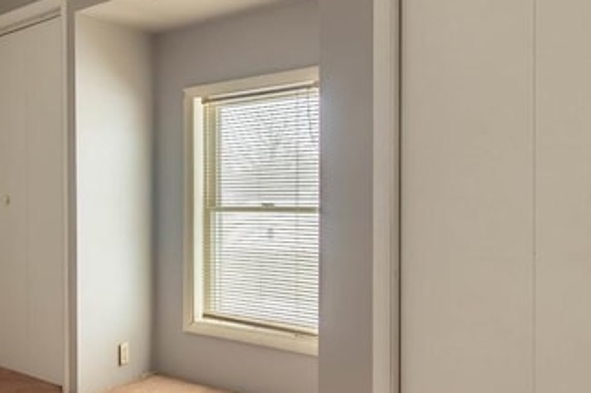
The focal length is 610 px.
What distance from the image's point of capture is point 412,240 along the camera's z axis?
227 cm

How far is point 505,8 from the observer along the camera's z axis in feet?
6.94

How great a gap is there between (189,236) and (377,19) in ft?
5.94

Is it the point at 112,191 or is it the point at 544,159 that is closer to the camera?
the point at 544,159

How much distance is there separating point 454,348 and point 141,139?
2.18 meters

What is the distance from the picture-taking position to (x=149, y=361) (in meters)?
3.66

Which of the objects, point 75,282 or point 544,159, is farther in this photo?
point 75,282

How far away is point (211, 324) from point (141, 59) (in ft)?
5.36

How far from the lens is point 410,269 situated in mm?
2273

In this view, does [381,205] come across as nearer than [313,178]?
Yes

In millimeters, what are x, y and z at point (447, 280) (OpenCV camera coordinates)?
(505, 290, 2218)

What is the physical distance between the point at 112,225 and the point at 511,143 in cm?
216

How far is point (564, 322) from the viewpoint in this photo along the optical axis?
204cm

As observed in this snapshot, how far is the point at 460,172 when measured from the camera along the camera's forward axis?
2190mm

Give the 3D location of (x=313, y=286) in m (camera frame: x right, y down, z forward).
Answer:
(0.08, 0.46, 3.20)

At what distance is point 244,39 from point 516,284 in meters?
1.96

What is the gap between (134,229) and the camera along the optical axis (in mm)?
3529

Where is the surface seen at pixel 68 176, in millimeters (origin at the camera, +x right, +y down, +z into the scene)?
(-1249, -112, 3206)

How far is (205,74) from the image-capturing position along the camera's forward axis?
3.48 meters

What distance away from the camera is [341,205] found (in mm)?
2312

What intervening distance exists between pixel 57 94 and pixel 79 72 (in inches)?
8.8
